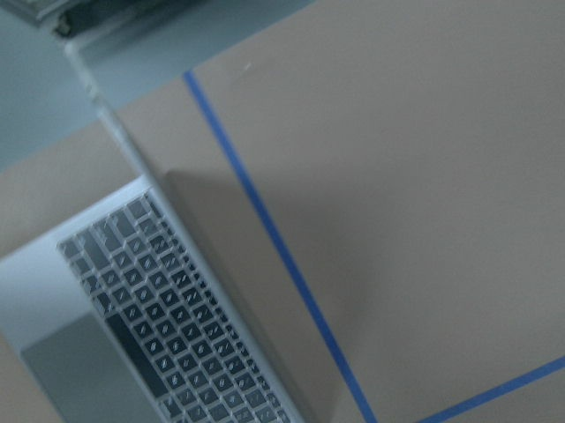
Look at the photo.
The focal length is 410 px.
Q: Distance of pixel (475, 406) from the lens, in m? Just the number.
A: 0.381
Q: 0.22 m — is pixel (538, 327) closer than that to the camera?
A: no
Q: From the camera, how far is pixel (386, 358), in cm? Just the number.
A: 38.1
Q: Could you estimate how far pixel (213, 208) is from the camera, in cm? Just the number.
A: 37.6
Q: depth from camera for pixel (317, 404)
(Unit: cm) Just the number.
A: 38.2
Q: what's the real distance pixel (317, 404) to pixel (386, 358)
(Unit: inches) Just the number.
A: 3.0
